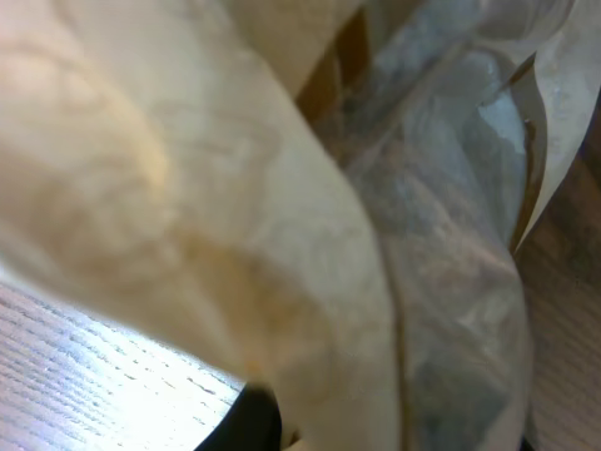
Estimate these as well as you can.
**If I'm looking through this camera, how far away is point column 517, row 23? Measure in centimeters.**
approx. 7.7 cm

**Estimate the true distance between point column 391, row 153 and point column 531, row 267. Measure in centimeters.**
approx. 4.6 cm

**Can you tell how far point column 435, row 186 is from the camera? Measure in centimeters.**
approx. 8.7 cm

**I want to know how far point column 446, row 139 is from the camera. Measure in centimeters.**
approx. 8.5 cm

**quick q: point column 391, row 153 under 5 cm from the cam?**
no

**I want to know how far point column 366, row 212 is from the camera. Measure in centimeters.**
approx. 8.8 cm

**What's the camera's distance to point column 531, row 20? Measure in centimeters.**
approx. 7.6 cm

